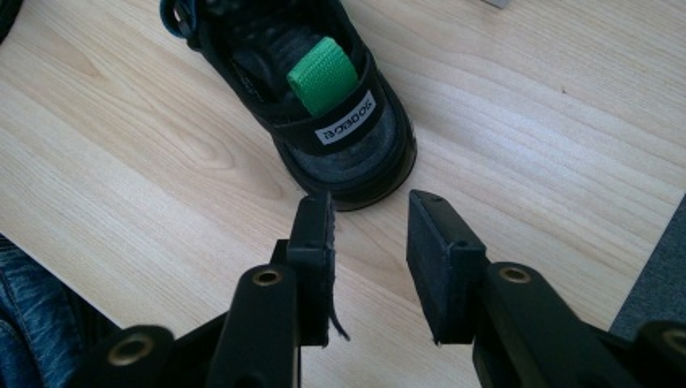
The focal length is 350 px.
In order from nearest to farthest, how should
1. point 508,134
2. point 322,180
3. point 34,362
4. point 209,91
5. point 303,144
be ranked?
1. point 303,144
2. point 322,180
3. point 508,134
4. point 209,91
5. point 34,362

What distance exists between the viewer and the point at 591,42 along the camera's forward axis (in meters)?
0.196

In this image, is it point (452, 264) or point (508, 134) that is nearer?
point (452, 264)

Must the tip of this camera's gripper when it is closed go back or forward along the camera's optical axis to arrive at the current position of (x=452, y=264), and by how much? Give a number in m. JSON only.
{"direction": "back", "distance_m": 0.039}

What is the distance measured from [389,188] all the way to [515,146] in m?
0.077

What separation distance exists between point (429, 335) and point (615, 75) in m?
0.175

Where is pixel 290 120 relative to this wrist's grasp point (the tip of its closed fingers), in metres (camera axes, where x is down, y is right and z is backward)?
(-0.033, -0.028, -0.016)

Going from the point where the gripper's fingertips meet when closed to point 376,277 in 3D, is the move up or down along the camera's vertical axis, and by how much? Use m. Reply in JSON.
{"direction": "down", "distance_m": 0.040}

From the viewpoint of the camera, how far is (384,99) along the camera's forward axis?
5.58 inches

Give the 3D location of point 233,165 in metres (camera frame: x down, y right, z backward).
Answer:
(-0.017, -0.066, -0.214)

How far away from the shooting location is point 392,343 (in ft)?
0.619

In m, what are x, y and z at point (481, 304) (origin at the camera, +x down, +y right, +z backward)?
(0.023, 0.029, -0.073)

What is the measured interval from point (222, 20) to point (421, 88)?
123 mm

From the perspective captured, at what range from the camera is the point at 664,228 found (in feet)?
0.588

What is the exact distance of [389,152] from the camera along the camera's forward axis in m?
0.169

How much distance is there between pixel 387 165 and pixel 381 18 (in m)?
0.104

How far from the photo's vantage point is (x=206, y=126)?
0.722 ft

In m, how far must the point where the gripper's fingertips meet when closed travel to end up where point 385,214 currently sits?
0.087

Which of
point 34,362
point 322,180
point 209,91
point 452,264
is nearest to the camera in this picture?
point 452,264

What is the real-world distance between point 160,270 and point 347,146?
0.148 m

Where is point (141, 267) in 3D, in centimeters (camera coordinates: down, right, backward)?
(4.5, -12.2, -21.3)

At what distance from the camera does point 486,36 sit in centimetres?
20.5

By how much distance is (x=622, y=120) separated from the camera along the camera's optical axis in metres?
0.188

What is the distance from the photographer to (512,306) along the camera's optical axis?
0.200 ft

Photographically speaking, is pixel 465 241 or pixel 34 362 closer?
pixel 465 241

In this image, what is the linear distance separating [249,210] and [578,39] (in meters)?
0.212

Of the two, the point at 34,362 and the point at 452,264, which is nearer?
the point at 452,264
